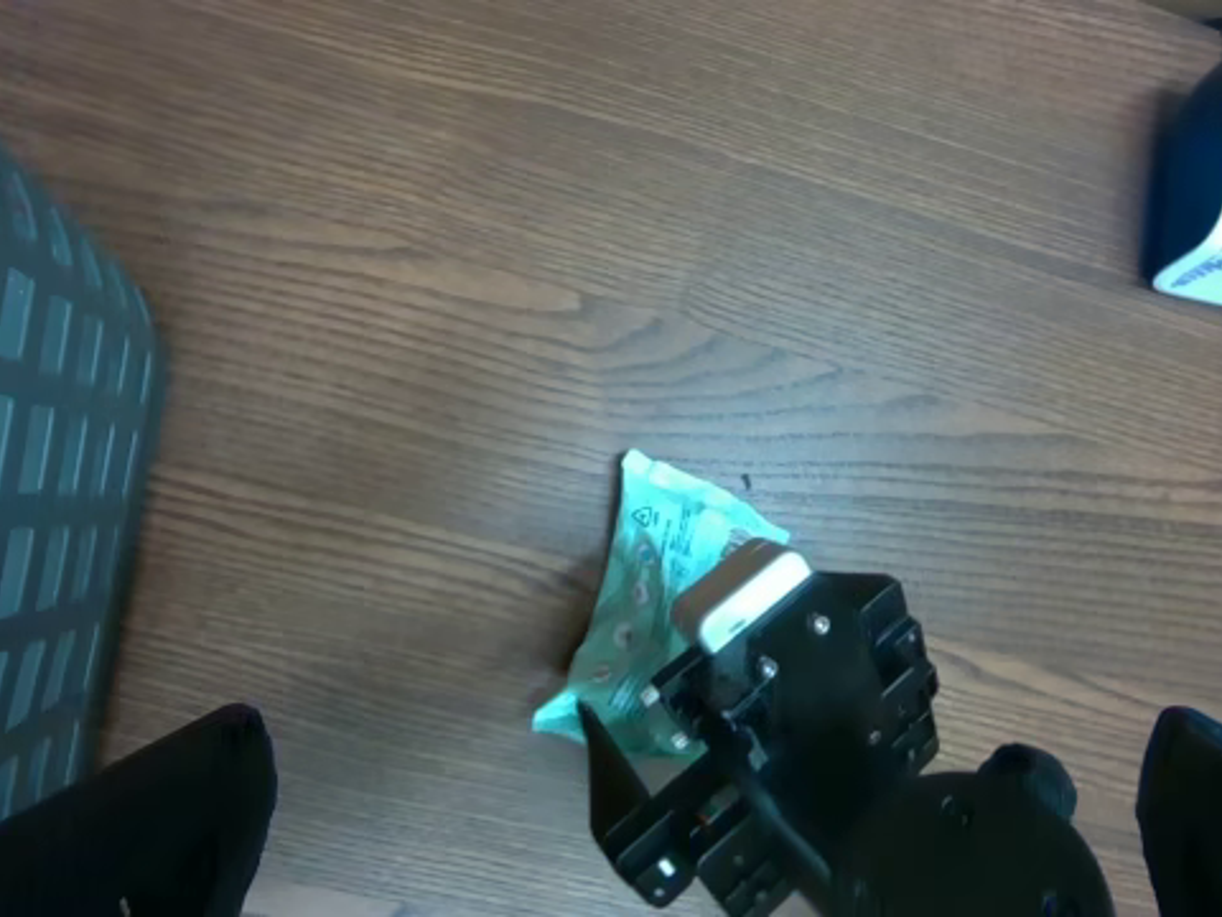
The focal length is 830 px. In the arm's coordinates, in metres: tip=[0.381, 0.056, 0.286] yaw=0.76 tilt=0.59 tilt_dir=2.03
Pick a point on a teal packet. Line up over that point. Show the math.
Teal packet: pixel (686, 523)
Going straight down, the gripper lands at: (571, 599)
Offset right in the image ≈ 0.048 m
Offset up in the image ≈ 0.034 m
Image right, in the arm's axes = (cos(yaw), sin(yaw)) = (cos(0.76), sin(0.76)) = (0.725, 0.689)
Image up, in the arm's axes = (-sin(yaw), cos(yaw)) = (-0.689, 0.725)
Move = offset right * image right + offset up * image up = 0.048 * (0.725, 0.689) + 0.034 * (-0.689, 0.725) = (0.011, 0.058) m
Target = tip + move = (0.381, 0.056) + (0.011, 0.058) = (0.392, 0.114) m
Distance to move = sqrt(0.011^2 + 0.058^2) = 0.059 m
Lined up to begin with (within 0.02 m)? 0.059 >= 0.02, so no
